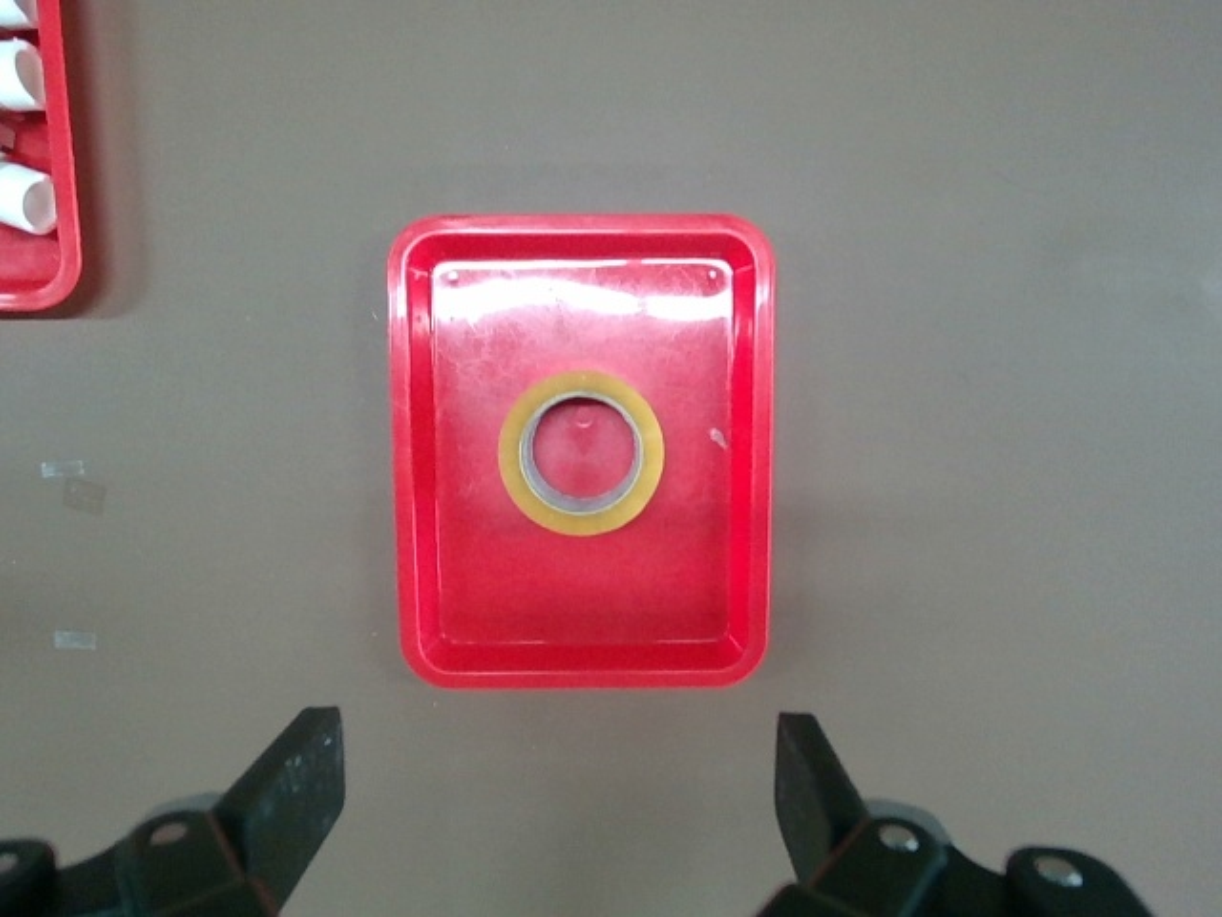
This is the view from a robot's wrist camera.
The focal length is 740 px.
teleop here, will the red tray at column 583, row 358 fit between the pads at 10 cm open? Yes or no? no
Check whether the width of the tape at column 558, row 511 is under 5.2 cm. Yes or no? no
